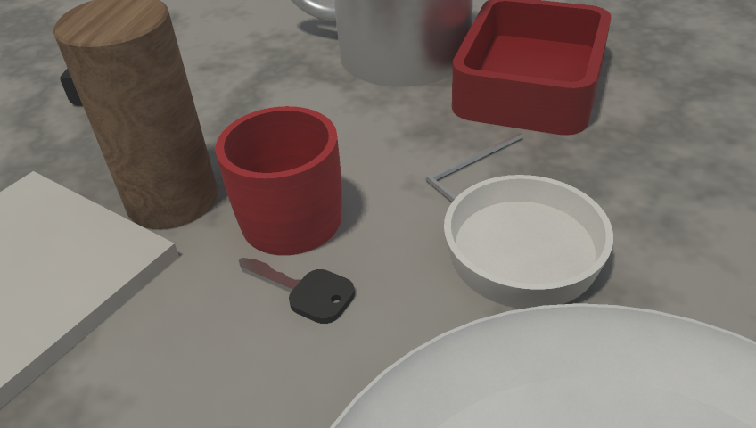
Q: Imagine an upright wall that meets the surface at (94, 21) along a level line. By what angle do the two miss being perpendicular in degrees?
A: 0
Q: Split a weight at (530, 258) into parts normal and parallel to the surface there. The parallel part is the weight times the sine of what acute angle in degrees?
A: 0
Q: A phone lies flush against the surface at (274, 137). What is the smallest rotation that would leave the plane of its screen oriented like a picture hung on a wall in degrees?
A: 1
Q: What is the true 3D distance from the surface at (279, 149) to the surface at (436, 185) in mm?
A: 72
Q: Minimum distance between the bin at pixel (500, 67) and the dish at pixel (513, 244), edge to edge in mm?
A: 53
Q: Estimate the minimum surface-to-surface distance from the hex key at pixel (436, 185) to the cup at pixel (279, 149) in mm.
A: 42
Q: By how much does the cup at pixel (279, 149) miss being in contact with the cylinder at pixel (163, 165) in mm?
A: 15
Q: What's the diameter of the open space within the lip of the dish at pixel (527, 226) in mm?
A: 60
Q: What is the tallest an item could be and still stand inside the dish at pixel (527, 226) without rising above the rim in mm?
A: 11
